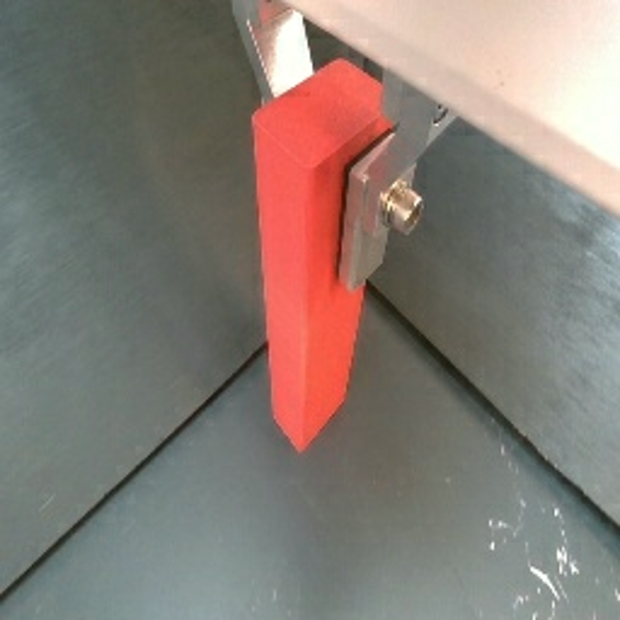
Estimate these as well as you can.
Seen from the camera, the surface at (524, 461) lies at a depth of twenty-two centimetres.
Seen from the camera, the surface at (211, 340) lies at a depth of twenty-three centimetres.
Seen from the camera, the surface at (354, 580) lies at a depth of nineteen centimetres.
